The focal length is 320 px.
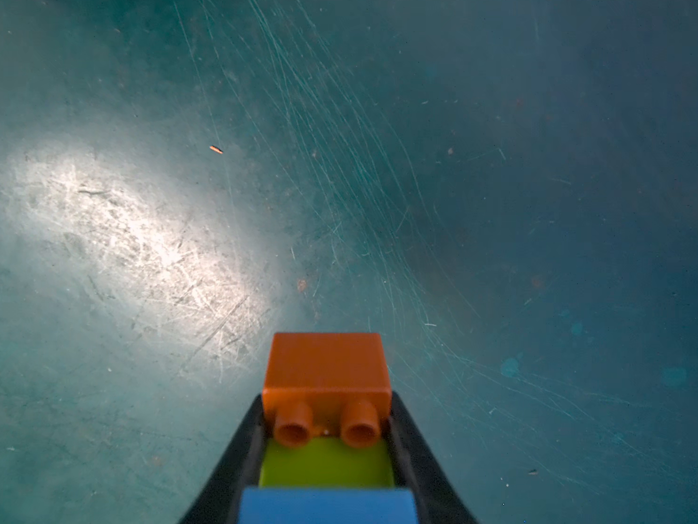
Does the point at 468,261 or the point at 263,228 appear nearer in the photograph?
the point at 263,228

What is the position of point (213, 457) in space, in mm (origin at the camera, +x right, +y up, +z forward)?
(-87, -115, 199)

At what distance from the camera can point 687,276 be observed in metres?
0.215

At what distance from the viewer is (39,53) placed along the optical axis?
11.7 cm

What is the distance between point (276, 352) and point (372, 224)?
3.81 inches

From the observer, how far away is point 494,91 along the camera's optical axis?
15.8 centimetres

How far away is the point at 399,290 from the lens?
0.603 ft

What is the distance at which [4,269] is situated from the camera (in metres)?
0.141

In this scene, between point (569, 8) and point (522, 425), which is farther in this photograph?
point (522, 425)

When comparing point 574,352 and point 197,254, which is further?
point 574,352

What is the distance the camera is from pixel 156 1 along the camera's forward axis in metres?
0.120

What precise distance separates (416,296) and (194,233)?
0.409 ft

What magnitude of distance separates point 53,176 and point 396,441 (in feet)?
0.576

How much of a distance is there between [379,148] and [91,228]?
0.482 feet

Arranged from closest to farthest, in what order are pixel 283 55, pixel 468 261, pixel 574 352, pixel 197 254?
1. pixel 283 55
2. pixel 197 254
3. pixel 468 261
4. pixel 574 352

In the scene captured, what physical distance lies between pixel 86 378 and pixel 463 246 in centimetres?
22.3

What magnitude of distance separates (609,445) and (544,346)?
4.15 inches

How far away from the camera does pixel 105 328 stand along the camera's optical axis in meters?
0.160

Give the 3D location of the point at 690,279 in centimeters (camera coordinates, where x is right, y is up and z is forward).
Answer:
(20.7, -0.9, 21.7)

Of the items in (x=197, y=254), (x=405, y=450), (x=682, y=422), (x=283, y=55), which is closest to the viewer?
(x=405, y=450)

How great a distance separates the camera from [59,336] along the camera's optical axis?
157 millimetres

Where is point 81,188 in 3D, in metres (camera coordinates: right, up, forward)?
(-0.127, 0.033, 0.136)

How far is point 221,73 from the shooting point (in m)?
0.133
